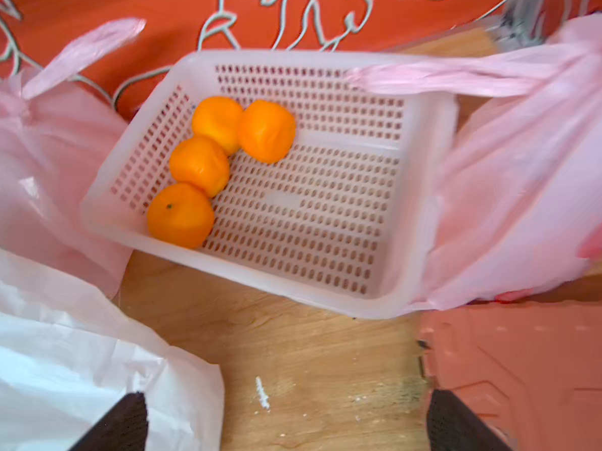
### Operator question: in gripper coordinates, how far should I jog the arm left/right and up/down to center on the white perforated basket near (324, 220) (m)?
Shift 0.038m right and 0.093m down.

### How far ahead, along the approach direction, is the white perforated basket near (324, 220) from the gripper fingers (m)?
Still 0.292m.

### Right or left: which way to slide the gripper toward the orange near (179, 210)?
left

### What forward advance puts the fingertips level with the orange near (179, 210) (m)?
0.289m forward.

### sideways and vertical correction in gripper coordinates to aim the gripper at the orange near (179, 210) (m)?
The gripper should go 0.129m left and 0.080m down.

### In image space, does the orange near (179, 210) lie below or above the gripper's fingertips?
In the camera image, the orange near (179, 210) is above the gripper's fingertips.

